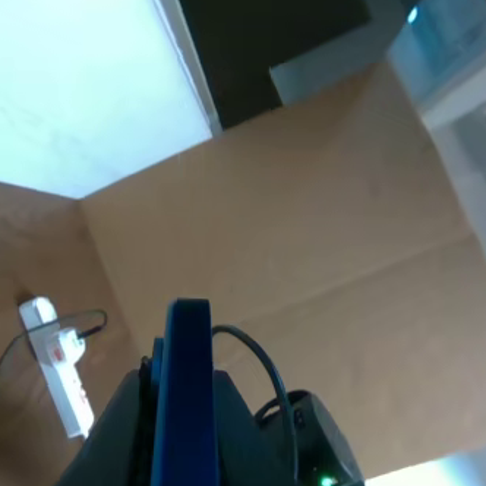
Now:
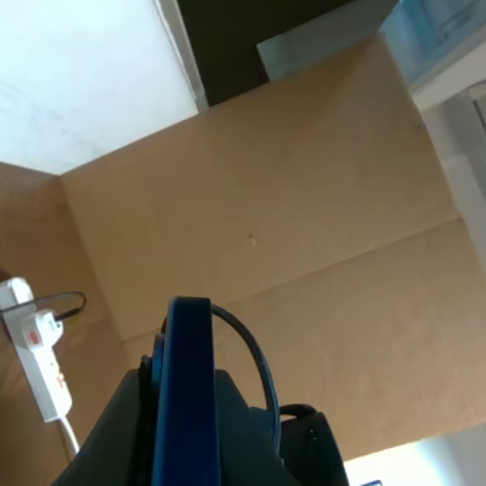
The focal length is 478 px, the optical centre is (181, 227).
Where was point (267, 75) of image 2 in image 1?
[279, 99]
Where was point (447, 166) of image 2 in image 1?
[462, 182]
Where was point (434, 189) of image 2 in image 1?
[446, 206]
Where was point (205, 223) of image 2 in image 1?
[221, 243]
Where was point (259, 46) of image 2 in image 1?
[272, 71]
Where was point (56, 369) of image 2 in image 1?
[78, 386]
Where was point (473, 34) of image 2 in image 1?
[483, 52]
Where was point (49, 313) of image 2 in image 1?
[72, 331]
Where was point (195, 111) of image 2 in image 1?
[209, 135]
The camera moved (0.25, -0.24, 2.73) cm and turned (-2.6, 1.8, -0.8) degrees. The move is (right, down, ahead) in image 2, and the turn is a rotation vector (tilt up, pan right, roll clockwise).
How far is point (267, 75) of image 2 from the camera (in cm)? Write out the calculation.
In image 1: (279, 99)
Lens distortion: small
With the camera's turn undone = (279, 99) rotated by (2.6, -1.8, 0.8) degrees = (267, 78)
Parallax in y = 78 - 75 = 3 px, too small to triangulate
Depth by eye: about 104.4 cm
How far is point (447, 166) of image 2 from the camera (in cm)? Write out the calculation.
In image 1: (462, 182)
Lens distortion: small
With the camera's turn undone = (462, 182) rotated by (2.6, -1.8, 0.8) degrees = (444, 165)
Parallax in x = 444 - 447 = -3 px, too small to triangulate
Depth by eye: about 319.5 cm
